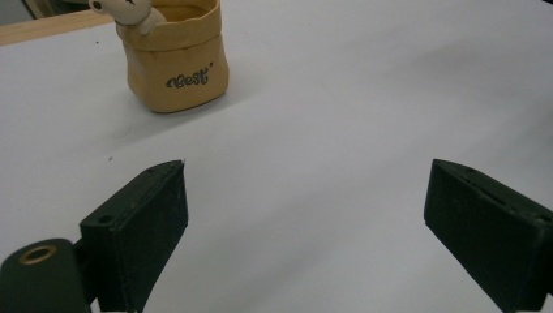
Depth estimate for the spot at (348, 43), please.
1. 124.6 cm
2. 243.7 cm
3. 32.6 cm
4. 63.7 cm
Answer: 3
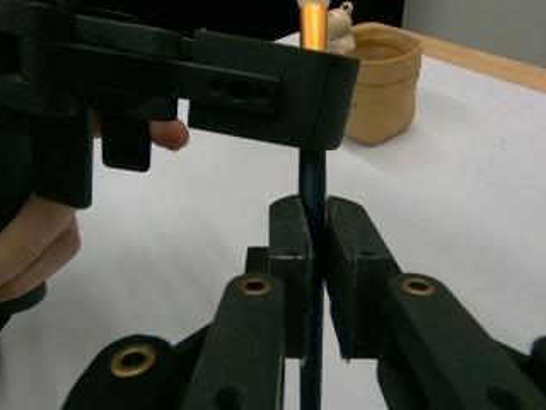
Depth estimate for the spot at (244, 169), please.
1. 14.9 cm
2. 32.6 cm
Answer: 2
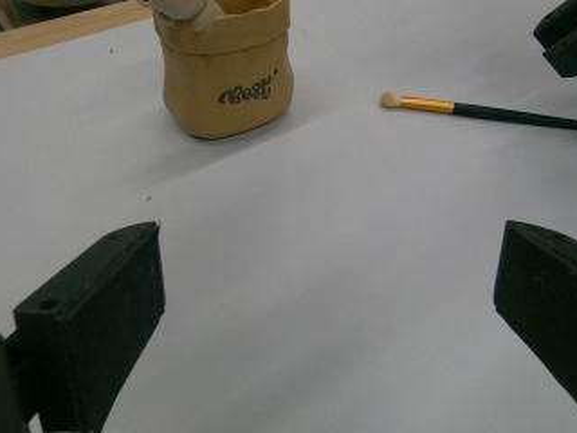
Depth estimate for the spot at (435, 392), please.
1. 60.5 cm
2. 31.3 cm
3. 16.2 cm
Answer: 3
